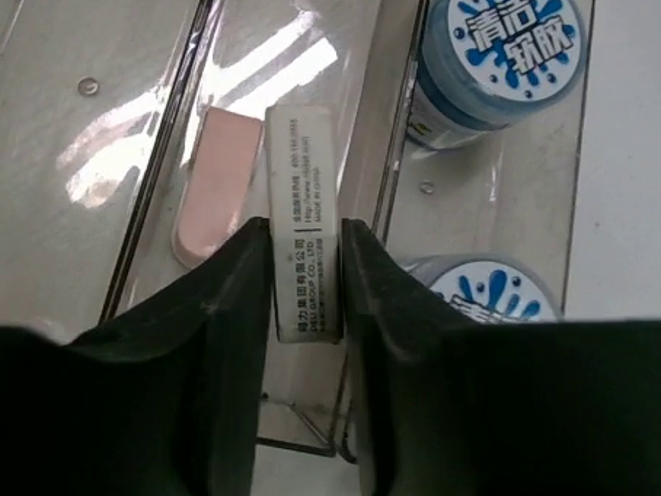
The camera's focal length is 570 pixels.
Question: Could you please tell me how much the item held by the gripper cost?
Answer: I'm sorry, but I can't tell its price from the photo.

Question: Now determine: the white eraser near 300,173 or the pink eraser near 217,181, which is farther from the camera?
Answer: The pink eraser

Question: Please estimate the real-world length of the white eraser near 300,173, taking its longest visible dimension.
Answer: 2.2 inches

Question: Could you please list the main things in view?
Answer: White printed block, pink block, two jars, clear trays, black gripper

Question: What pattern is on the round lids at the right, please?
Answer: Blue splashes on white, with Chinese characters

